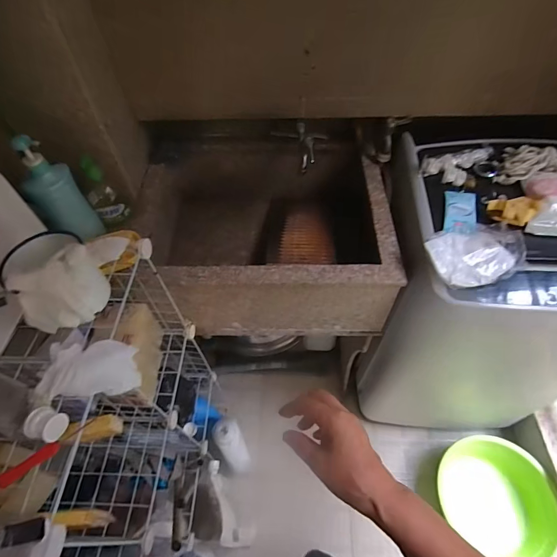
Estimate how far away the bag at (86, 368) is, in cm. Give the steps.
Edge pixels: (33, 393), (141, 379)
True size ≈ 14.9 cm
Apparent size = √((141 - 33)² + (393 - 379)²) = 109 px
Focal length ≈ 350 px
Distance = focal length × true size / apparent size = 350 × 14.9 / 109 = 47.8 cm
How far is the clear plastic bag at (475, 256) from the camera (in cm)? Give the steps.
Edge pixels: (432, 264), (525, 247)
True size ≈ 17.2 cm
Apparent size = √((525 - 432)² + (264 - 247)²) = 95 px
Distance = focal length × true size / apparent size = 350 × 17.2 / 95 = 63.4 cm
